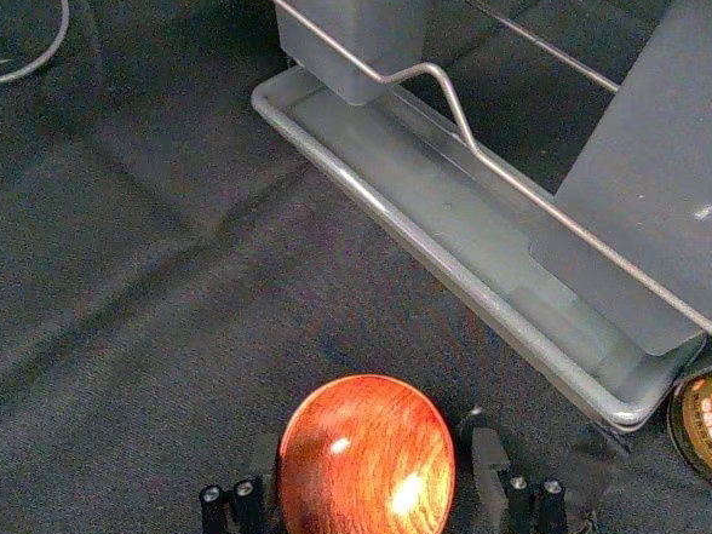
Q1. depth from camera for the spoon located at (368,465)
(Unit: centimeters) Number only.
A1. 17.2

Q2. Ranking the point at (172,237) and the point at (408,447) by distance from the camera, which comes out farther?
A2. point at (172,237)

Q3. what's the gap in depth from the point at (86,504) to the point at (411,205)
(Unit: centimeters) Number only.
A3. 5.2

